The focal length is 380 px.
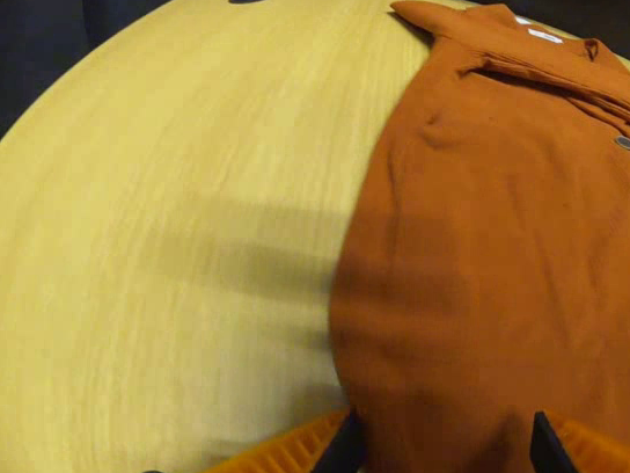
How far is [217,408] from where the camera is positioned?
134 mm

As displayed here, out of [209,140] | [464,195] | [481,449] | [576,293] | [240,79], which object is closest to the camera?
[481,449]

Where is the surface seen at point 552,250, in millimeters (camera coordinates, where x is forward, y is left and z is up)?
(166, -125, -7)

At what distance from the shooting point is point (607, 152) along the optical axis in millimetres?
218

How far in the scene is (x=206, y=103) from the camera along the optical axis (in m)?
0.250

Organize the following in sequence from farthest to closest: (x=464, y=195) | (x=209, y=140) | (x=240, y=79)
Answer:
1. (x=240, y=79)
2. (x=209, y=140)
3. (x=464, y=195)

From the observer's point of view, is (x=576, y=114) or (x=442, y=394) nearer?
(x=442, y=394)

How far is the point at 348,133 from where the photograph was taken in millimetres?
226

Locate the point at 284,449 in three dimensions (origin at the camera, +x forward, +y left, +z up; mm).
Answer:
(105, 17, -77)

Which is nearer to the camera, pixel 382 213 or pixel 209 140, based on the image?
pixel 382 213

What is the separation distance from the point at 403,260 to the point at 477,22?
31.1cm

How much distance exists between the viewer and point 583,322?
0.462 ft

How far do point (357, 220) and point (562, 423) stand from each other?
13.8cm

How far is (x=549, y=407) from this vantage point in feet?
0.392

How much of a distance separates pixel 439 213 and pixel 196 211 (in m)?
0.126

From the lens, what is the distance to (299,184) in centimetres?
20.0

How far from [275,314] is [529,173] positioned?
177 mm

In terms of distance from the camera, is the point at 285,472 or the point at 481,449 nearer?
the point at 285,472

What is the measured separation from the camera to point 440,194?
18.7cm

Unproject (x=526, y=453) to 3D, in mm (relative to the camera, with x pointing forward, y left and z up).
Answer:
(110, -79, -104)

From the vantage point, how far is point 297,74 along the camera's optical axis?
274mm

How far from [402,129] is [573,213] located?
0.122 m

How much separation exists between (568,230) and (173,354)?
0.712 feet
